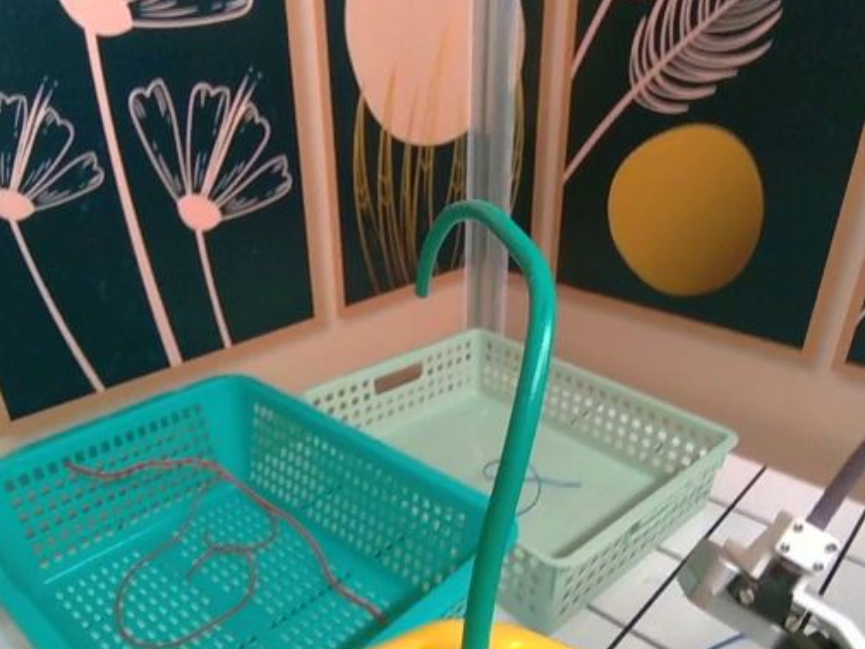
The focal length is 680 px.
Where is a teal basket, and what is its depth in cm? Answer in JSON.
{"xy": [52, 538], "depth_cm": 53.4}
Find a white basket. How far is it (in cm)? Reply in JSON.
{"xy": [644, 457], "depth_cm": 68.0}
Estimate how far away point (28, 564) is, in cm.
52.0
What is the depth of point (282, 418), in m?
0.595
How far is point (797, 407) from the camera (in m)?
0.722
